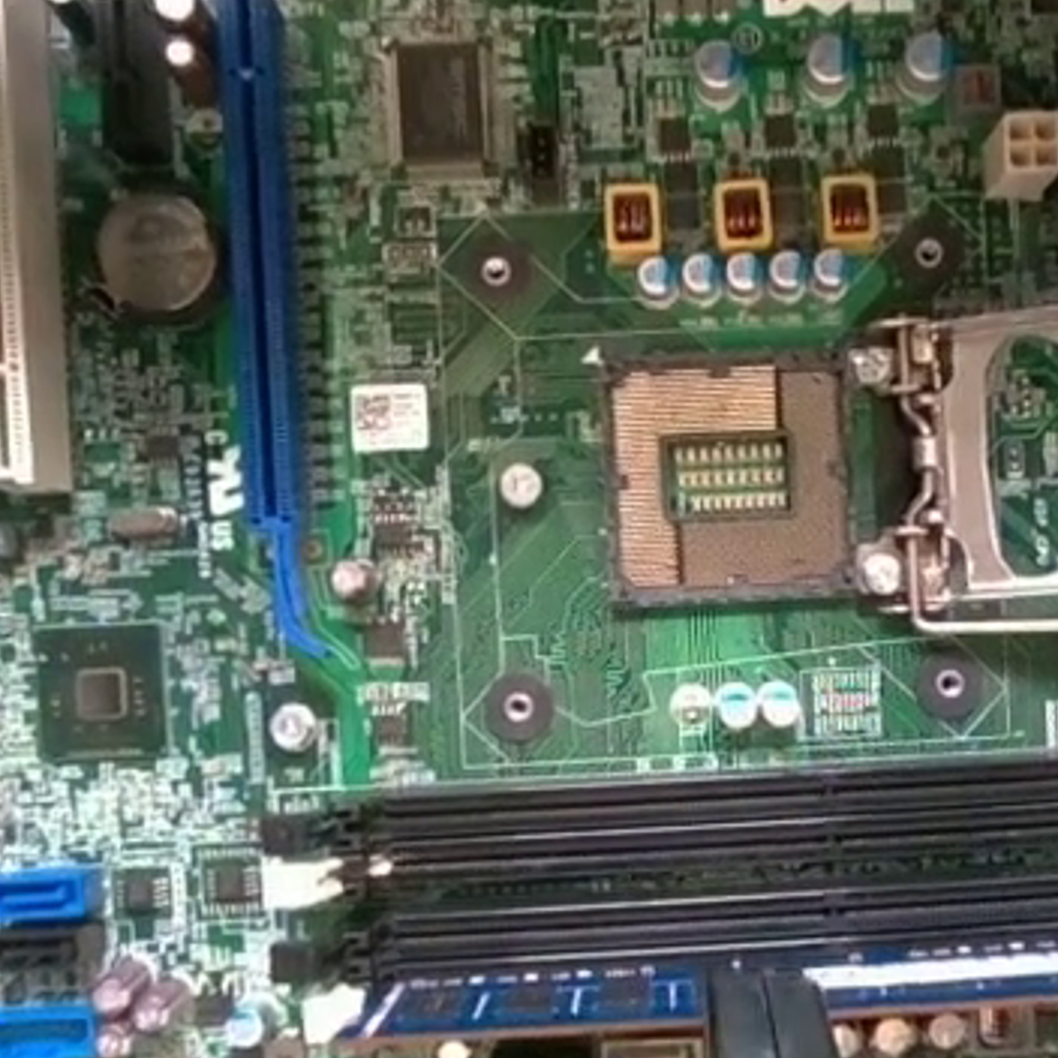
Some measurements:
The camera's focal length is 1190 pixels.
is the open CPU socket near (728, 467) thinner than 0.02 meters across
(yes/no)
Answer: no
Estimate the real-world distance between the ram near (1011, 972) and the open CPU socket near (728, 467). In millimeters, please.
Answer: 95 millimeters
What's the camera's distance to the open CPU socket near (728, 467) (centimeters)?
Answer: 20.4 centimeters
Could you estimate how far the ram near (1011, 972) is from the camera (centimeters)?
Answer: 18.8 centimeters
